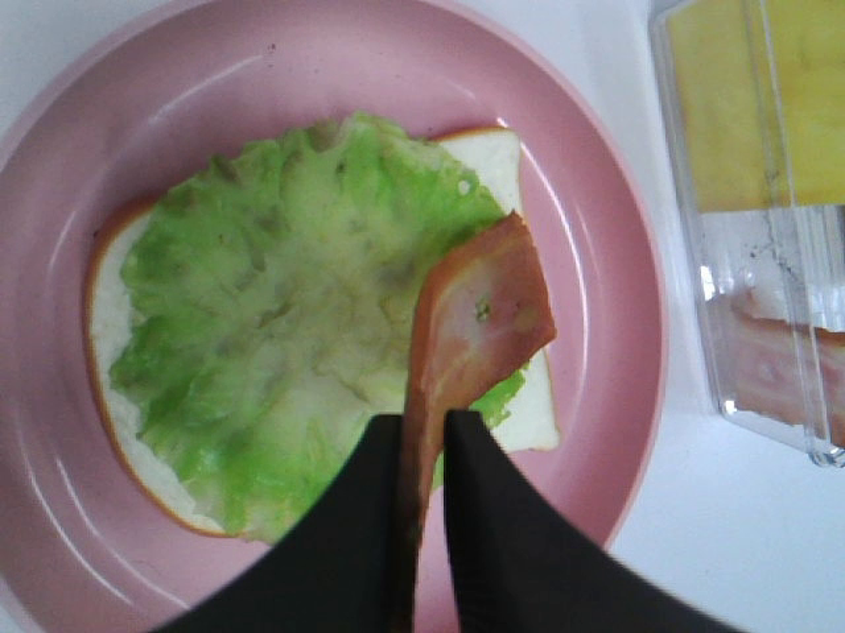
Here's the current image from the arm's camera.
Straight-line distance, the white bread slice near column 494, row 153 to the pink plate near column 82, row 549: 0.16 meters.
